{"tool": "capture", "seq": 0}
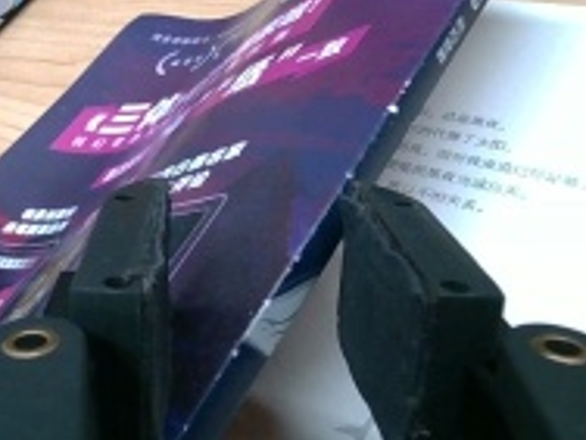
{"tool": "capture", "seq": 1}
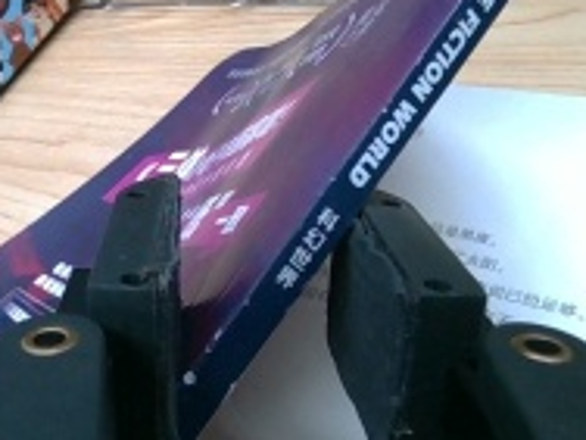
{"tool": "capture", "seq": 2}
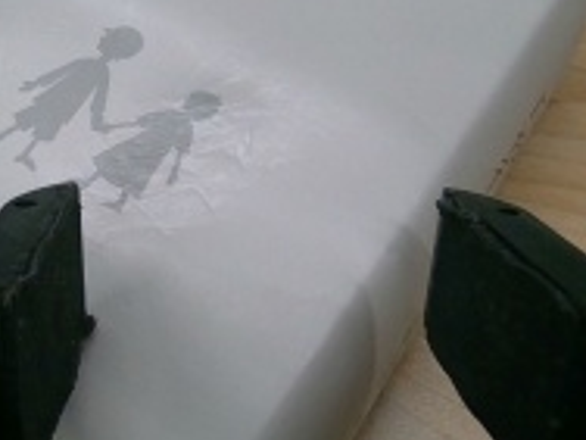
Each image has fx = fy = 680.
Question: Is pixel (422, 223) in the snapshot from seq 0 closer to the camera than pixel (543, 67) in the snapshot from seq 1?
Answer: yes

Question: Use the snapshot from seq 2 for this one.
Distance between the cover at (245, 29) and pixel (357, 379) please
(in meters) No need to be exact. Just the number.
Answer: 0.08

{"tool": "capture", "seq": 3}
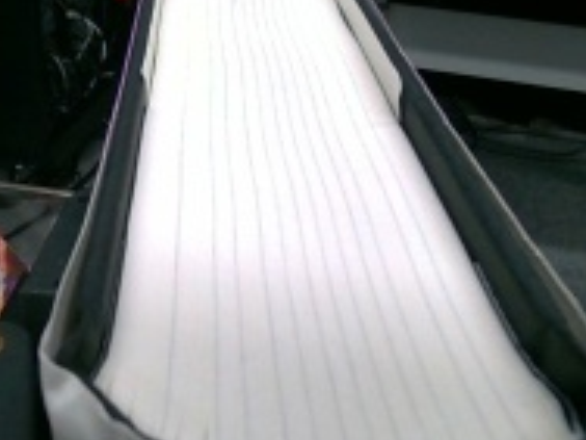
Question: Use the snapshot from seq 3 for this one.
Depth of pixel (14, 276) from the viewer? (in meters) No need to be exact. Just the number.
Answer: 0.21

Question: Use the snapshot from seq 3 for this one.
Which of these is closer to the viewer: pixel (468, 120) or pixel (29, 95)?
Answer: pixel (29, 95)

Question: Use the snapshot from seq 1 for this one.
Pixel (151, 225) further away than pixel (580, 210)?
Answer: no

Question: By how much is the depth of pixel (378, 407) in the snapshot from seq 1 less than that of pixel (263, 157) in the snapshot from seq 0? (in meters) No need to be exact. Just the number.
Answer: 0.06

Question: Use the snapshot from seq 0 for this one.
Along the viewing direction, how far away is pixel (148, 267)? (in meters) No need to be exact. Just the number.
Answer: 0.08

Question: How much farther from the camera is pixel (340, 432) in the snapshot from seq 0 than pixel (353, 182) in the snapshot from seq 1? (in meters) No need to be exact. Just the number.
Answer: 0.04

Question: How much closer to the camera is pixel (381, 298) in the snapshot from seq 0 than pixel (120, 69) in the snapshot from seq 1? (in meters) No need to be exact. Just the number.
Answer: 0.22

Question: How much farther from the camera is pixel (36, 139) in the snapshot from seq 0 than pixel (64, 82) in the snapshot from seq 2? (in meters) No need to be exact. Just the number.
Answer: 0.12

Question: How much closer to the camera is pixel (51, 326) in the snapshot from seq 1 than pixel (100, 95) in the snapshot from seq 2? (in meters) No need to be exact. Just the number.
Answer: 0.06

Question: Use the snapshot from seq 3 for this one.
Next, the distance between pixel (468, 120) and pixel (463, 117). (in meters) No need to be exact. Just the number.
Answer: 0.02

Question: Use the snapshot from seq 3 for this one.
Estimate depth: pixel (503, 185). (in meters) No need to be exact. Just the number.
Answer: 1.78

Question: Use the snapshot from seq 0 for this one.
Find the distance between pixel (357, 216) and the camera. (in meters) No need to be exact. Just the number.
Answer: 0.10

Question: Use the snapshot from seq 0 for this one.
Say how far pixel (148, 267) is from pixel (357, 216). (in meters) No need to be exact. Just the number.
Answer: 0.03

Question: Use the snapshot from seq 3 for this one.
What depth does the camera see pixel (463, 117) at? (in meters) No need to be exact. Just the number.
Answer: 2.04

